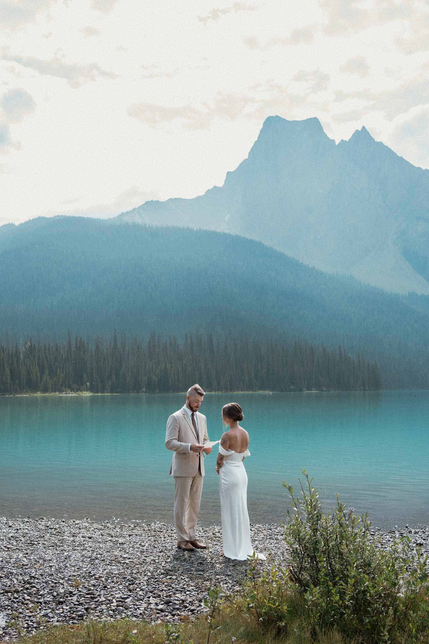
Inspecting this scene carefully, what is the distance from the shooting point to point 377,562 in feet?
21.1

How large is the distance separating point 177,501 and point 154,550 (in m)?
1.30

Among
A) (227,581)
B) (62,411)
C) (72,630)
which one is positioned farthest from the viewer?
(62,411)

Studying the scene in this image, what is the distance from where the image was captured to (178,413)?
37.3 ft

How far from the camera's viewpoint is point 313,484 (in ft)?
72.9

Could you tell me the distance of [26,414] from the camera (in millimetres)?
69688

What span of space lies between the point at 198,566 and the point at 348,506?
404 inches

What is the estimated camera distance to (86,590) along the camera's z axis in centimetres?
845

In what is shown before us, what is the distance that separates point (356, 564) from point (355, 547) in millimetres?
227

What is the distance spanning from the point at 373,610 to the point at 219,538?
744 centimetres

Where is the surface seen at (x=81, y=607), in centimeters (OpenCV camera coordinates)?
(-198, 425, 775)

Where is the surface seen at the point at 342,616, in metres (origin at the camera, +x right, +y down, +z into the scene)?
(1.53, 3.50, 6.18)

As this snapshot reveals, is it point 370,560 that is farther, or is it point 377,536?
point 377,536

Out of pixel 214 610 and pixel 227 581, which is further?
pixel 227 581

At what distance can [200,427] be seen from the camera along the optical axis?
11.6m

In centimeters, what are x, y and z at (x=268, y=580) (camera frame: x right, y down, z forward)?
(76, 360, 724)

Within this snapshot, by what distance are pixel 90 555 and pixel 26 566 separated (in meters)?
1.41

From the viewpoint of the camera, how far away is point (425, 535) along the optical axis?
14.2m

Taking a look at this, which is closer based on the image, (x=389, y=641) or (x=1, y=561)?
(x=389, y=641)

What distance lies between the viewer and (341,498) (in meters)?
19.7

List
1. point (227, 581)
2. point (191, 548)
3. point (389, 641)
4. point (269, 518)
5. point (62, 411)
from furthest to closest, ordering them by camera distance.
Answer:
1. point (62, 411)
2. point (269, 518)
3. point (191, 548)
4. point (227, 581)
5. point (389, 641)

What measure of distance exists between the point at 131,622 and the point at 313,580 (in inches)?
98.8

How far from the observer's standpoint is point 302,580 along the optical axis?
712 centimetres
